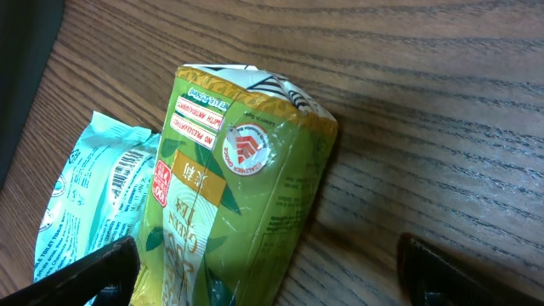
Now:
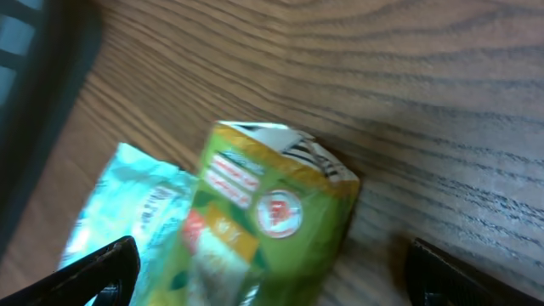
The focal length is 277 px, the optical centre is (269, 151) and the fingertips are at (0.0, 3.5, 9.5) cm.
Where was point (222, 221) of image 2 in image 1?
[187, 166]
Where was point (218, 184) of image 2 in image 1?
[183, 127]
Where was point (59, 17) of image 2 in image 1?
out of view
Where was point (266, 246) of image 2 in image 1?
[233, 185]
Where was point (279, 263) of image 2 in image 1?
[247, 201]
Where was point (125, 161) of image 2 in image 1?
[97, 129]
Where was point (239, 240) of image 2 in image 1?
[205, 183]
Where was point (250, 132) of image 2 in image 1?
[214, 71]
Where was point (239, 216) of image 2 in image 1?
[204, 158]
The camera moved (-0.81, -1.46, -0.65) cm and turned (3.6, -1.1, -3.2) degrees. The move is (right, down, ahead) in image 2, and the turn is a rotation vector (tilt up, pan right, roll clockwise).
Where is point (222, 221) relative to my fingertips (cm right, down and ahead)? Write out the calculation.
Same point in image 1: (187, 166)
Lens distortion: small
Without the rotation = (187, 166) rotated by (-3.6, 1.1, 3.2) degrees = (191, 179)
Shift in y = 179 - 221 = -42 px
Pixels from centre = 179 - 151 = 28 px
Depth = (focal length × move down - pixels from centre × move ahead) / shift = (277 × (-1.46) - 28 × (-0.65)) / (-42) = (-404.42 - (-18.2)) / (-42) = -386.22 / (-42) = 9.2 cm
Right of the camera = (x - centre x) × depth / focal length = (222 - 269) × 9.2 / 277 = -1.6 cm
Down from the camera = (y - centre y) × depth / focal length = (221 - 151) × 9.2 / 277 = 2.3 cm
From the fingertips = (right, down, depth) - fingertips = (-1.6, 2.3, 9.2) - (0.0, 3.5, 9.5) = (-1.6, -1.2, -0.3) cm
Between the fingers? maybe
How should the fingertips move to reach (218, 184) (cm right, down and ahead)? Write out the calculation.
Same point in image 1: (183, 127)
Lens distortion: small
Without the rotation = (183, 127) rotated by (-3.6, 1.1, 3.2) degrees = (190, 140)
Shift in y = 140 - 184 = -44 px
Pixels from centre = 140 - 151 = -11 px
Depth = (focal length × move down - pixels from centre × move ahead) / shift = (277 × (-1.46) - (-11) × (-0.65)) / (-44) = (-404.42 - 7.15) / (-44) = -411.57 / (-44) = 9.4 cm
Right of the camera = (x - centre x) × depth / focal length = (218 - 269) × 9.4 / 277 = -1.7 cm
Down from the camera = (y - centre y) × depth / focal length = (184 - 151) × 9.4 / 277 = 1.1 cm
From the fingertips = (right, down, depth) - fingertips = (-1.7, 1.1, 9.4) - (0.0, 3.5, 9.5) = (-1.7, -2.4, -0.1) cm
Between the fingers? no
